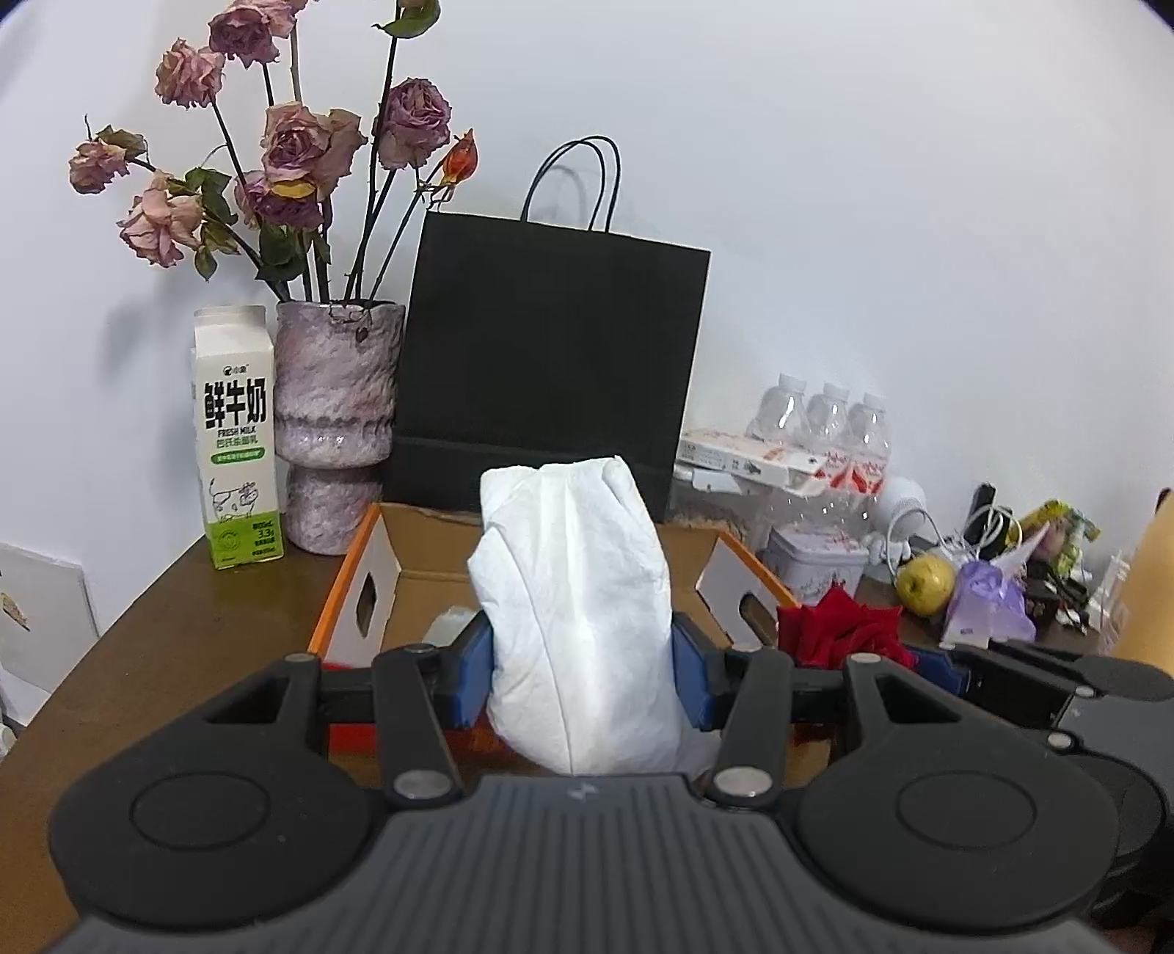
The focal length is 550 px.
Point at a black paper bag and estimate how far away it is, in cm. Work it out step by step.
Position in the image: (548, 343)
Edges: (403, 351), (685, 394)
Apparent size = sqrt((685 - 403)**2 + (394 - 351)**2) = 285 px
Actual size ~ 24.6 cm
Depth = focal length * actual size / apparent size = 550 * 24.6 / 285 = 47.5 cm
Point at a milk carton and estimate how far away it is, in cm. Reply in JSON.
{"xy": [234, 349], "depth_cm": 37.8}
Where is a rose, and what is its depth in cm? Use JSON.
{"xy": [417, 114], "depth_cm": 31.1}
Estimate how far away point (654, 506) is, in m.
0.499
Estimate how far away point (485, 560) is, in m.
0.144
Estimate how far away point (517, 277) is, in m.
0.430
